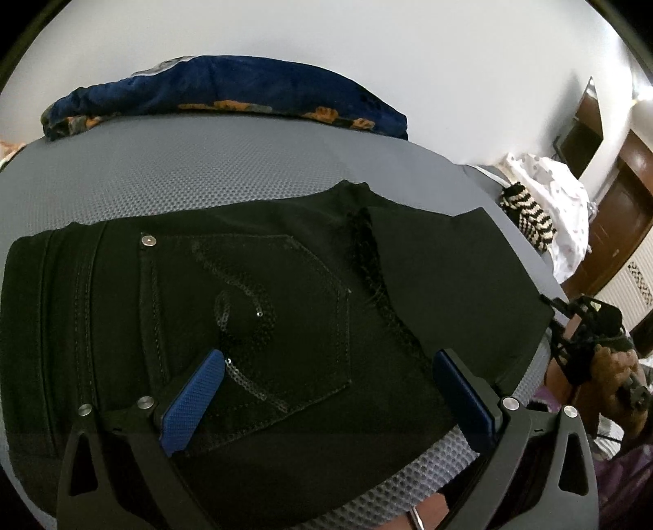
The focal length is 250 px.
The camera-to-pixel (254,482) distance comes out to 8.0cm.
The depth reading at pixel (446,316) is 18.7cm.
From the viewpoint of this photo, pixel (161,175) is 21.1cm away.
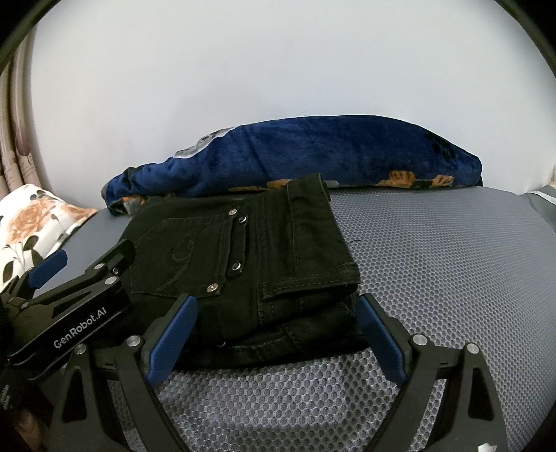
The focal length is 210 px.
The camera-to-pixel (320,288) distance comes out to 11.5cm.
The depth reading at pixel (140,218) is 24.1cm.
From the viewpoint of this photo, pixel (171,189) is 36.5cm away.
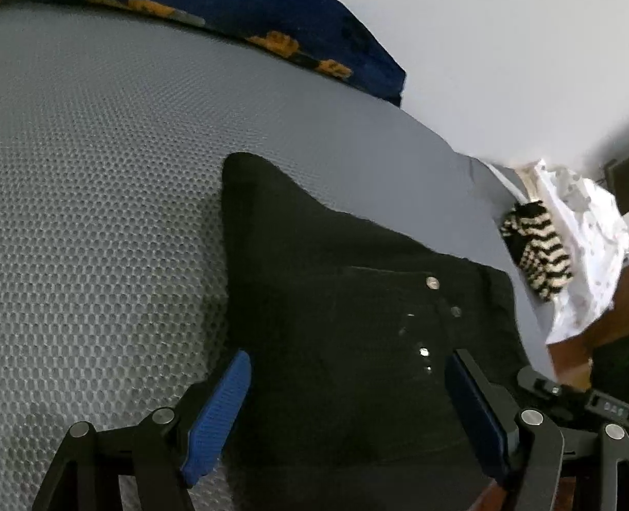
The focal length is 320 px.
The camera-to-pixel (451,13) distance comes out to 43.1cm.
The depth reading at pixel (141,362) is 13.7cm.
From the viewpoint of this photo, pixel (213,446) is 7.4cm away.
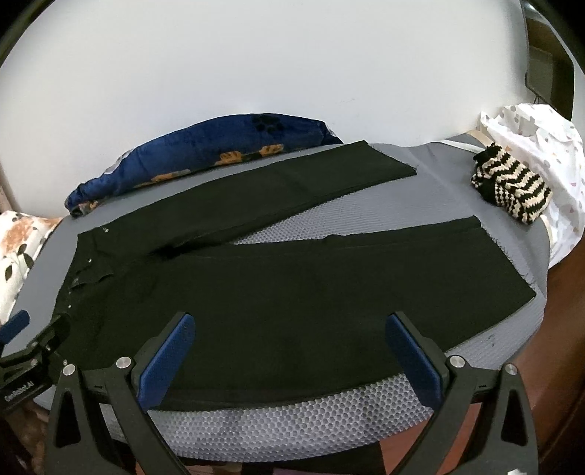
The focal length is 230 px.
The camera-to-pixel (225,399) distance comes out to 16.8cm.
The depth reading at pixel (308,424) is 15.0cm.
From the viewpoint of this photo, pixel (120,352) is 20.0cm away.
